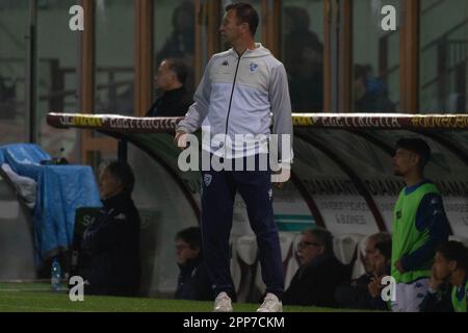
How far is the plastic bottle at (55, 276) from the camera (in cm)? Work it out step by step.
Edge pixels: (56, 258), (56, 290)
Actual span ≈ 28.1 cm
Span in the image = 290 - 258 = 32 px
Focal length ≈ 2070 px
Distance = focal length × actual span / span in the image = 2070 × 28.1 / 32 = 1817.7 cm
